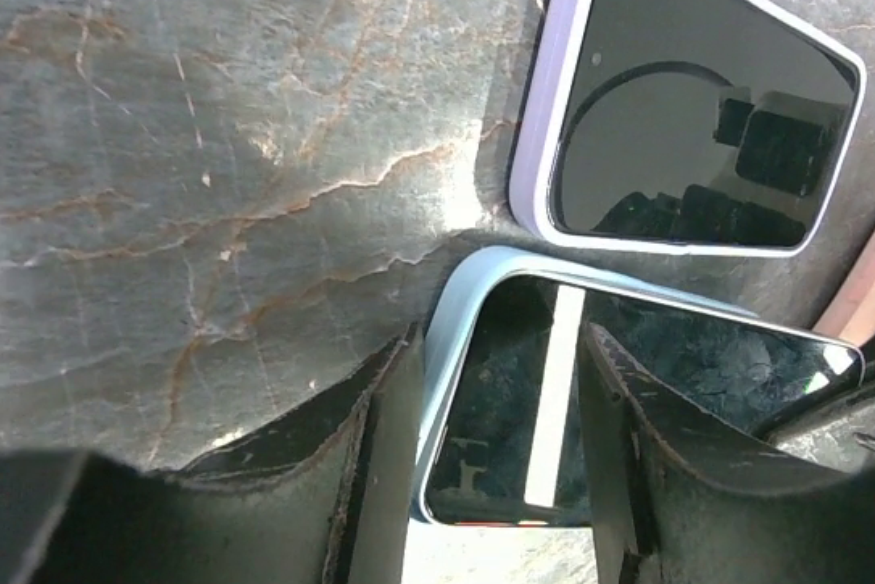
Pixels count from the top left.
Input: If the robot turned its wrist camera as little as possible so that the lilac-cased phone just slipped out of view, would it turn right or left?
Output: left
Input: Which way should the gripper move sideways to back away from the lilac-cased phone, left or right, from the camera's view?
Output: left
